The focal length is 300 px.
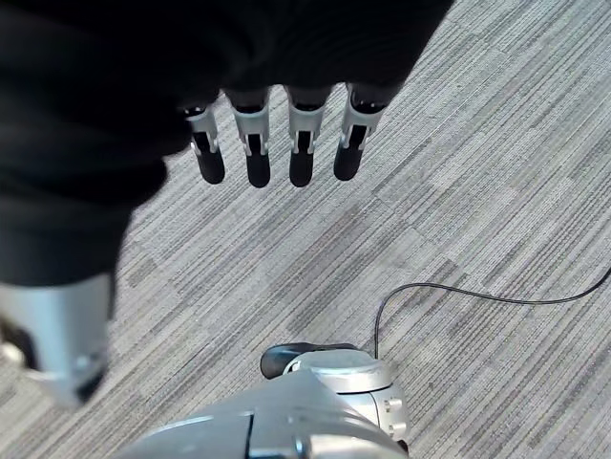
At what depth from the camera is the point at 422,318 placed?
0.560m

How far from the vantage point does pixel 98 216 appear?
101mm

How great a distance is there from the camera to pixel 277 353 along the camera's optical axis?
0.539m

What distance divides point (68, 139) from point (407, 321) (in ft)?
1.855

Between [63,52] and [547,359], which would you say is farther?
[547,359]

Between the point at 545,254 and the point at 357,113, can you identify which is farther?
the point at 545,254

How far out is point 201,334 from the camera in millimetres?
567

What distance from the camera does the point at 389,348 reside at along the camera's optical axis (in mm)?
550

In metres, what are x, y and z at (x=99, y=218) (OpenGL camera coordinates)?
(-0.065, 0.009, -0.102)

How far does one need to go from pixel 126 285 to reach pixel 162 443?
519 mm

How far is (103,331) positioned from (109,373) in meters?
0.548

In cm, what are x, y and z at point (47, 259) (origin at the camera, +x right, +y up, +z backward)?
(-8.0, -0.4, -10.0)

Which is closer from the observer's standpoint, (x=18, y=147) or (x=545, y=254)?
(x=18, y=147)

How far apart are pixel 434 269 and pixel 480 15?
0.568 meters

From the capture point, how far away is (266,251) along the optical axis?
59.3 centimetres

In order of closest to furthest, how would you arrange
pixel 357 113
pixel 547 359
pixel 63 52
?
pixel 63 52 < pixel 357 113 < pixel 547 359

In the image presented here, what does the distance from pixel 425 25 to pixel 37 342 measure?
16.1 centimetres

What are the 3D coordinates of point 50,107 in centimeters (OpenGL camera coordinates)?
(-5.9, 3.3, -7.5)

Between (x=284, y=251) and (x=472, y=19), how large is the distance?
64.5 cm

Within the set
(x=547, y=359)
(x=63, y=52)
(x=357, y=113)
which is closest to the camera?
(x=63, y=52)

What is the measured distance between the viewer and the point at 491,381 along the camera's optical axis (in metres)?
0.534

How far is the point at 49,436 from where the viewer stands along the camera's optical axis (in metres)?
0.566

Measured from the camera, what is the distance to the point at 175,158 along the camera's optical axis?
648 mm
